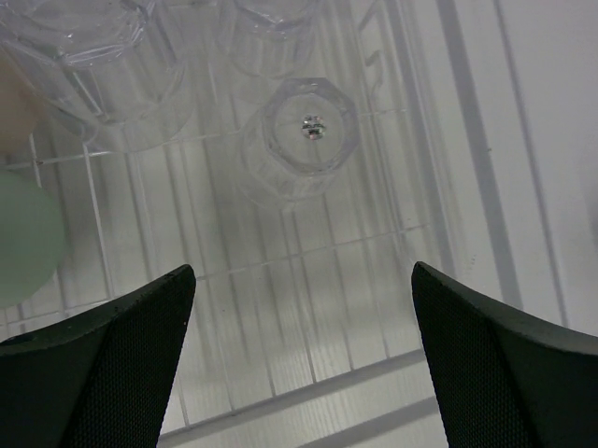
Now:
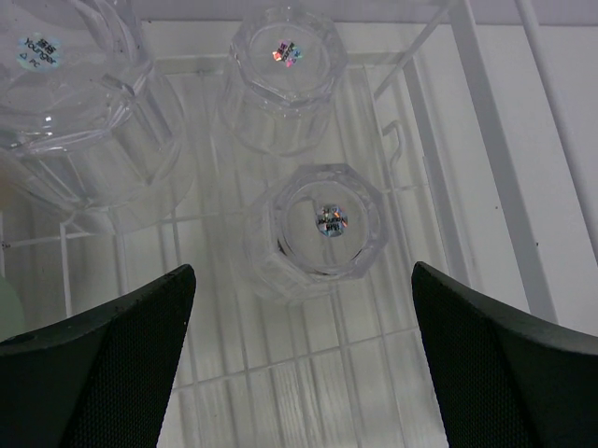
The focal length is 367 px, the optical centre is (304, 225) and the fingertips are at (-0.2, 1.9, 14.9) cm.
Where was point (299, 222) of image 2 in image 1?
[286, 128]
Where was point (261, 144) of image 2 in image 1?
[252, 67]
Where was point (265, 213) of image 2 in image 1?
[258, 123]
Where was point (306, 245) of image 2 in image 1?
[293, 146]
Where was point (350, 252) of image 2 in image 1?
[330, 152]
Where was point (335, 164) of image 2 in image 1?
[316, 78]
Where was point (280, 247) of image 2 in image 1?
[272, 148]
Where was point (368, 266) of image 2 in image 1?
[344, 162]
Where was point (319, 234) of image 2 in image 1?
[303, 138]
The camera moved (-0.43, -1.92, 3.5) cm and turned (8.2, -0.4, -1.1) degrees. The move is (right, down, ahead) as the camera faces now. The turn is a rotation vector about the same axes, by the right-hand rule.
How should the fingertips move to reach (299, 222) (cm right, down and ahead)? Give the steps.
Match in image 1: (286, 128)
Lens distortion: small
With the camera's turn undone = (286, 128) rotated by (-8.2, 0.4, 1.1) degrees = (290, 182)
Disparity in y = 182 - 222 = -40 px
Pixels from centre = 182 - 225 = -43 px
Depth = (focal length × move down - pixels from centre × move ahead) / disparity = (367 × (-1.92) - (-43) × 3.5) / (-40) = (-704.64 - (-150.5)) / (-40) = -554.14 / (-40) = 13.9 cm
Right of the camera = (x - centre x) × depth / focal length = (299 - 304) × 13.9 / 367 = -0.2 cm
Down from the camera = (y - centre y) × depth / focal length = (222 - 225) × 13.9 / 367 = -0.1 cm
From the fingertips = (right, down, depth) - fingertips = (-0.2, -0.1, 13.9) - (-0.2, 1.9, 14.9) = (0.0, -2.0, -1.0) cm
Would the fingertips close on that exact spot? no
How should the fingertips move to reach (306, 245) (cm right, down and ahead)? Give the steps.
Match in image 1: (293, 146)
Lens distortion: small
With the camera's turn undone = (293, 146) rotated by (-8.2, 0.4, 1.1) degrees = (297, 200)
Disparity in y = 200 - 245 = -45 px
Pixels from centre = 200 - 225 = -25 px
Depth = (focal length × move down - pixels from centre × move ahead) / disparity = (367 × (-1.92) - (-25) × 3.5) / (-45) = (-704.64 - (-87.5)) / (-45) = -617.14 / (-45) = 13.7 cm
Right of the camera = (x - centre x) × depth / focal length = (306 - 304) × 13.7 / 367 = 0.1 cm
Down from the camera = (y - centre y) × depth / focal length = (245 - 225) × 13.7 / 367 = 0.7 cm
From the fingertips = (right, down, depth) - fingertips = (0.1, 0.7, 13.7) - (-0.2, 1.9, 14.9) = (0.3, -1.2, -1.2) cm
Would the fingertips close on that exact spot? maybe
